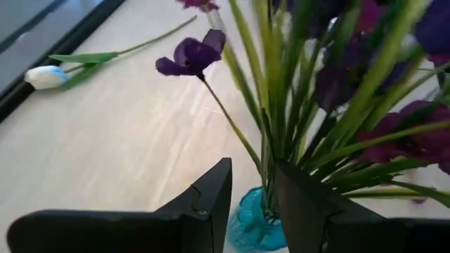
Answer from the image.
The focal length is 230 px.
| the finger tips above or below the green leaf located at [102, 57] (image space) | below |
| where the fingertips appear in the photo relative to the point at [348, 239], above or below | above |
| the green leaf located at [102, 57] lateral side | left |
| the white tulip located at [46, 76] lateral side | left |
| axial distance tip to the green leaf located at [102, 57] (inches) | 12 |
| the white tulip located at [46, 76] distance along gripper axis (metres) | 0.24 |
